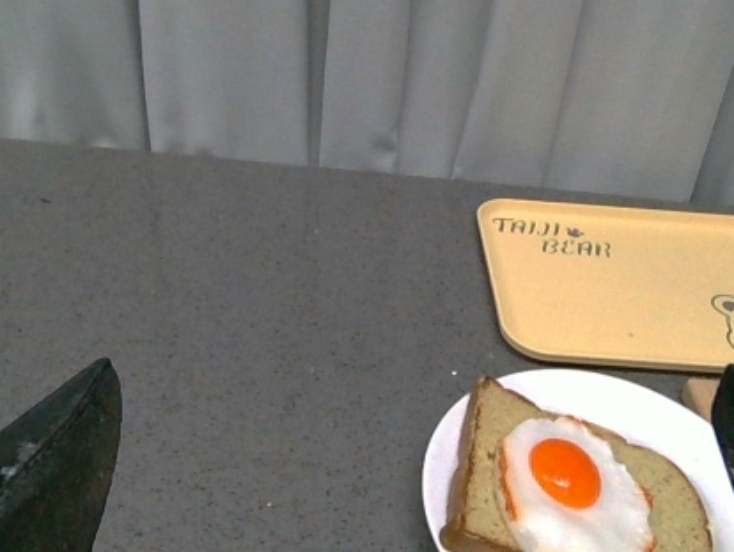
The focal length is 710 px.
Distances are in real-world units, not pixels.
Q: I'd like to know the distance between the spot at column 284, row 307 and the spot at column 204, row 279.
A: approx. 0.076 metres
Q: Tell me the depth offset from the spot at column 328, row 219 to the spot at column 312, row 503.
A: approx. -0.265 metres
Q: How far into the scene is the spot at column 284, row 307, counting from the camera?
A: approx. 0.557 metres
